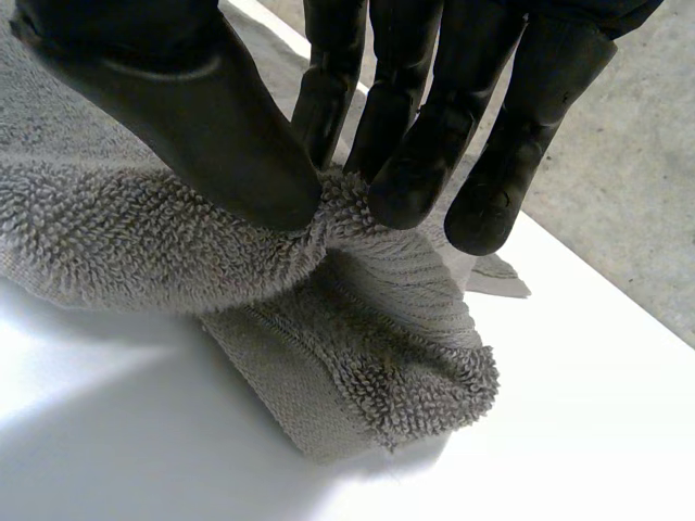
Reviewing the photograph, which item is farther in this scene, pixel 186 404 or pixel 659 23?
pixel 659 23

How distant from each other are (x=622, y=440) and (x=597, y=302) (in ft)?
0.645

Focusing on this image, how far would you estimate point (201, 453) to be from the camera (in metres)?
0.182

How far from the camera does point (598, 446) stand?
0.320 meters

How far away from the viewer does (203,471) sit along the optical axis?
0.582 ft

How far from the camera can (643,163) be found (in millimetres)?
532

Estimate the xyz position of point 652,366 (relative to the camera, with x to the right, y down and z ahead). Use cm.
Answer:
(32.5, 11.5, 44.6)

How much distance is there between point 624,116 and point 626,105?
0.043ft

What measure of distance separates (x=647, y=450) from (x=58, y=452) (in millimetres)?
410

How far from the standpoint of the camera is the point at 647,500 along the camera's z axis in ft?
1.005

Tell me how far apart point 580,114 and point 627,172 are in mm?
95

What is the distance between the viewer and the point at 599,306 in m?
0.489

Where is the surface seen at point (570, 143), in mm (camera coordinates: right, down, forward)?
(304, -152, 570)

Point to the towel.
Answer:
[358,327]

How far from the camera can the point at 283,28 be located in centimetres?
72.1

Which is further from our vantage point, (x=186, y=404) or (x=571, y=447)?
(x=571, y=447)

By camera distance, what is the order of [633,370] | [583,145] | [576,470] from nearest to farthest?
[576,470] < [633,370] < [583,145]

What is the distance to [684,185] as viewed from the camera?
1.691 feet
